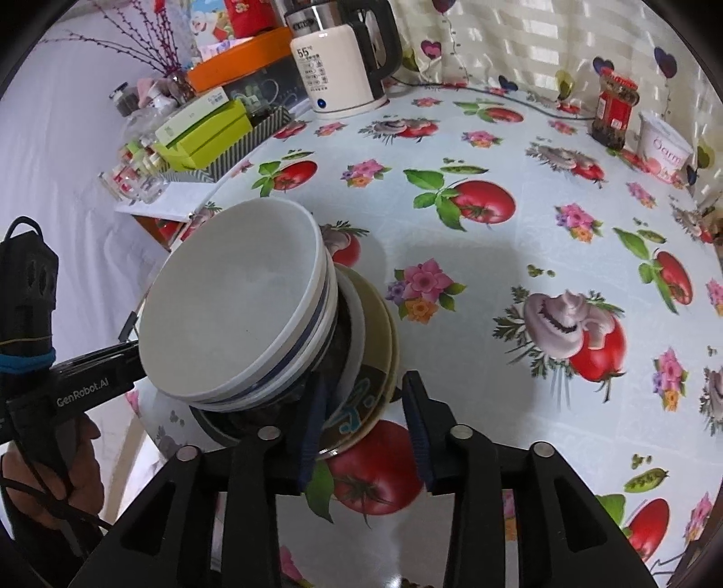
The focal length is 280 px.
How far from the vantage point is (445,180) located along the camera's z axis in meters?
0.268

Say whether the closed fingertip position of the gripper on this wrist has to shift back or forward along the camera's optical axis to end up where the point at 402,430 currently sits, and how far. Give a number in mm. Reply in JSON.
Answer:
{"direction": "forward", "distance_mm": 38}

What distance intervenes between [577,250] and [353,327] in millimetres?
215

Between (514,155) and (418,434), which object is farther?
(514,155)

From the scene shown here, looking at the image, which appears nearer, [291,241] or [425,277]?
[291,241]

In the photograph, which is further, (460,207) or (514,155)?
(514,155)

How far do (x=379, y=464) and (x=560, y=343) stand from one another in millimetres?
153

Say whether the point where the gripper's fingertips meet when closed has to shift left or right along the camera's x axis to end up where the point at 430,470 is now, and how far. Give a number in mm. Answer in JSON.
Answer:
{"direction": "right", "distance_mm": 19}

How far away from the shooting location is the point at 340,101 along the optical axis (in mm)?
384

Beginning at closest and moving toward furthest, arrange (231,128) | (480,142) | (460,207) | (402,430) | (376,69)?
(402,430) < (460,207) < (480,142) < (376,69) < (231,128)

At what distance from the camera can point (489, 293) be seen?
0.197 metres

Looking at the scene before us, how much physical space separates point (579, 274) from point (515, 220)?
0.079m

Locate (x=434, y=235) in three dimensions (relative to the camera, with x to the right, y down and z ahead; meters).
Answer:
(0.065, -0.063, 0.234)

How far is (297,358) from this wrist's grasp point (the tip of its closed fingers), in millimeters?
38

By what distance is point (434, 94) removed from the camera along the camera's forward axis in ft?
1.322

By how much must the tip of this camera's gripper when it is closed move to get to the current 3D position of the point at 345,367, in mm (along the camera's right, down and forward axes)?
(-9, -7, 6)

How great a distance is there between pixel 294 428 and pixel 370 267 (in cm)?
17.2

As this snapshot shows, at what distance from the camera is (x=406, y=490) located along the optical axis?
0.484 ft

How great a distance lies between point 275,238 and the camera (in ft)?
0.458

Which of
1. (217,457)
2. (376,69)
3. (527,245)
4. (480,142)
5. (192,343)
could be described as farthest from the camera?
(376,69)

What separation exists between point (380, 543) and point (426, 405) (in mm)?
124

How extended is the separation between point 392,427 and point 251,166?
435 mm

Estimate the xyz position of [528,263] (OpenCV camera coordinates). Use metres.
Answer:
(0.139, -0.036, 0.199)

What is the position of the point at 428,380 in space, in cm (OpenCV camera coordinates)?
(4.5, 4.9, 17.9)

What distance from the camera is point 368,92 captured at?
1.244 feet

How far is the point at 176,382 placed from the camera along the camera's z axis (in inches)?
4.07

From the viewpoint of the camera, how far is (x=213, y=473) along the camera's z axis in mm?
63
